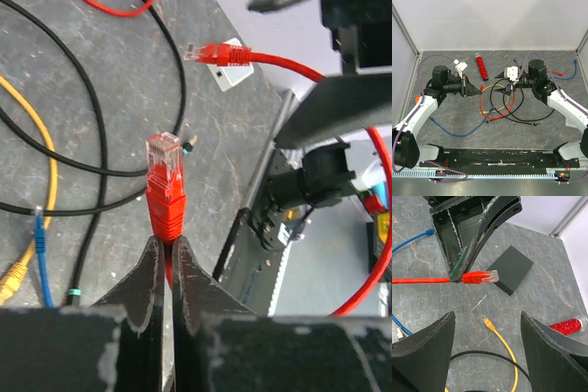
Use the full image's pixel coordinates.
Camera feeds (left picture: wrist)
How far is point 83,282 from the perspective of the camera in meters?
0.346

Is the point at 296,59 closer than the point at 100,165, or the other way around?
the point at 100,165

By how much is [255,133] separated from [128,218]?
0.349m

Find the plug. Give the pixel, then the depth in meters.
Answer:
(165,175), 0.120 meters

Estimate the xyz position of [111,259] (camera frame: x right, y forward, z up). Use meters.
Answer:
(-0.092, 0.376, -0.068)

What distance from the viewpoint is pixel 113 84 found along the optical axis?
0.439 metres

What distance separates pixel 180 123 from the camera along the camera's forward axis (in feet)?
1.672

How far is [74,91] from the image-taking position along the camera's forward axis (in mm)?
395

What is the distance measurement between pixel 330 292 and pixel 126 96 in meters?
0.545

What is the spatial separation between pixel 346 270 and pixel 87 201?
628 mm

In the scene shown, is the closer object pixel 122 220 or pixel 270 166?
pixel 122 220

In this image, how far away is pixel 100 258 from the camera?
367 mm

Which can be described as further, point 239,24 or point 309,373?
point 239,24

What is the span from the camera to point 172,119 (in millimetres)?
505

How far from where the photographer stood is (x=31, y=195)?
330 mm

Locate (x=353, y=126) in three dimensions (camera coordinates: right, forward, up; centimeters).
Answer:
(7.0, 16.3, 3.1)

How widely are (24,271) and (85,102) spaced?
203 mm

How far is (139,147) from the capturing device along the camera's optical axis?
0.446 metres
